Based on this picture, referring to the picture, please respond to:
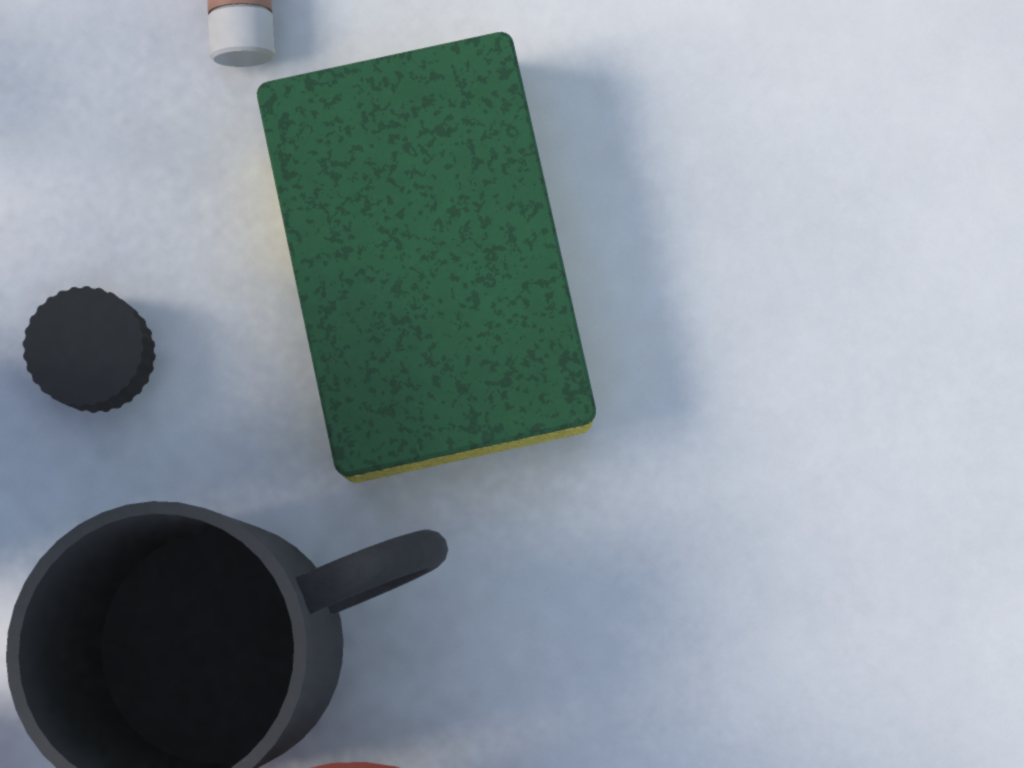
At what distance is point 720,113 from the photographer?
59.3cm

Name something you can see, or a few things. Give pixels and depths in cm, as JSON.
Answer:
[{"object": "mug", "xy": [187, 637], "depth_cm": 57.2}, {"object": "cap", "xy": [89, 349], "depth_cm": 56.6}]

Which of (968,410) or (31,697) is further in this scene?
(968,410)

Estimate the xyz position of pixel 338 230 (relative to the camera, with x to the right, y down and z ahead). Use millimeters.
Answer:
(-48, -42, 556)

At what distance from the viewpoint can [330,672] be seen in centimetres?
54.3

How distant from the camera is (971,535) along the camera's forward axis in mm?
578

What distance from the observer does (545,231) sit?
1.823 ft

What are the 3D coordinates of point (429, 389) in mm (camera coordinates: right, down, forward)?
(-22, 2, 551)

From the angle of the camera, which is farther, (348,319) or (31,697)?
(348,319)

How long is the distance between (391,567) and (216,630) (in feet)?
0.32

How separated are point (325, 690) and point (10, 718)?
0.323ft

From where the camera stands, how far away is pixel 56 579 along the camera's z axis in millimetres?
494

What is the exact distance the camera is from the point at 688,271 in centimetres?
58.8

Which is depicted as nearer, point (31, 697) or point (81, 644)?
point (31, 697)

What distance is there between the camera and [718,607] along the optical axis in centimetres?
57.6

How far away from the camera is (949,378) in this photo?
58.4 centimetres

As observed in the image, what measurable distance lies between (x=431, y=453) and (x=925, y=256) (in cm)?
15.8

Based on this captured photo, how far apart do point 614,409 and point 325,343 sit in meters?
0.09
